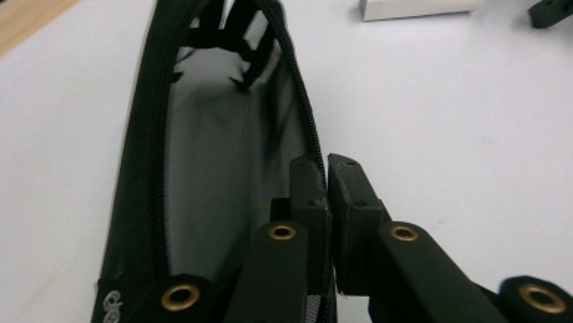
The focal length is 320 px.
[request] The spot at 214,180 is how far from the camera? Answer in m.
[reply] 0.17 m.
[request] Which is at less depth: the spot at 440,235 or the spot at 499,134?
[reply] The spot at 440,235.
[request] which is nearer, the spot at 219,171 or the spot at 111,2
[reply] The spot at 219,171.
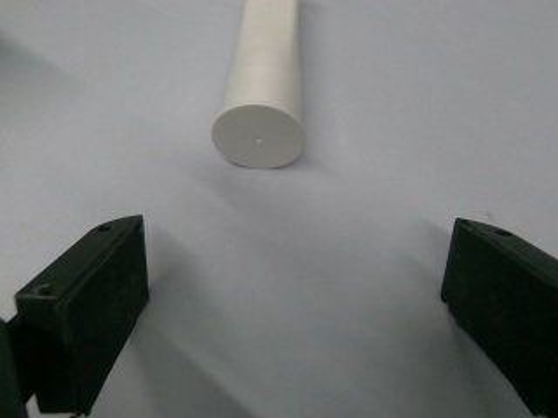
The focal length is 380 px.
[request] The spot at 447,33 is how far from the camera? Answer in m.
[reply] 0.16 m.
[request] Which is at less depth: the spot at 381,316 or the spot at 480,39?
[reply] The spot at 381,316.
[request] which is nearer, the spot at 372,239 or the spot at 462,26
[reply] The spot at 372,239.
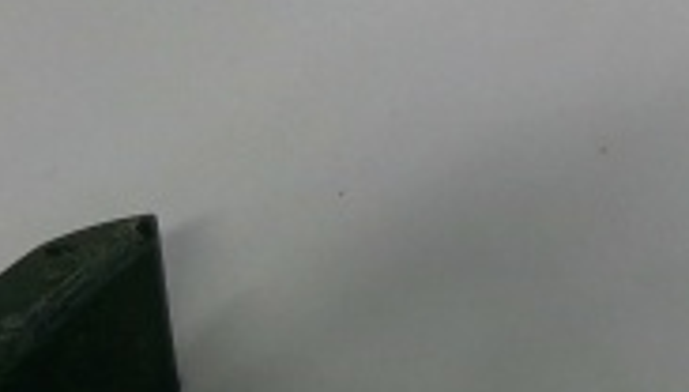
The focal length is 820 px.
[request] The spot at 672,246 is how far from the camera? Answer in m.
[reply] 0.10 m.
